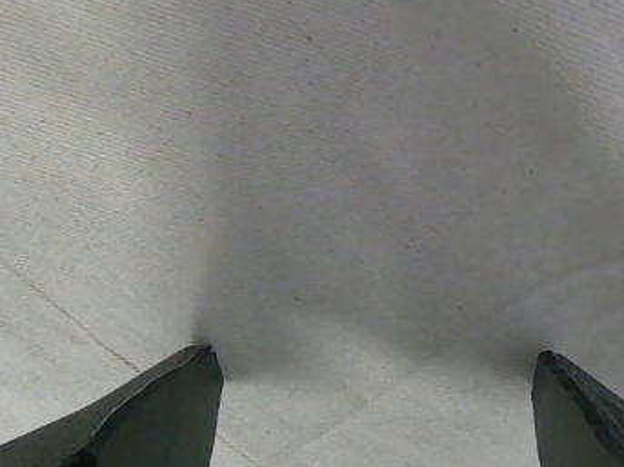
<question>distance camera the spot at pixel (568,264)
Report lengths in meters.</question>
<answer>The spot at pixel (568,264) sits about 0.136 m away.</answer>
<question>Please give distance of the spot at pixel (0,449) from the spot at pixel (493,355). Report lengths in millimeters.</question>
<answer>They're about 88 mm apart.</answer>
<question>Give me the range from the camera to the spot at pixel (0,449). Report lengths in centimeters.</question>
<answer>Roughly 9.7 cm.</answer>
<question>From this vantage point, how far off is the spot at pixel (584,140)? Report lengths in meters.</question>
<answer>0.124 m or so.</answer>
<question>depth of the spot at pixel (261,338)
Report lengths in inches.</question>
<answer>Roughly 5.9 in from the viewpoint.</answer>
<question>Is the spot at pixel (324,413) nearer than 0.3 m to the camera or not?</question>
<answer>yes</answer>
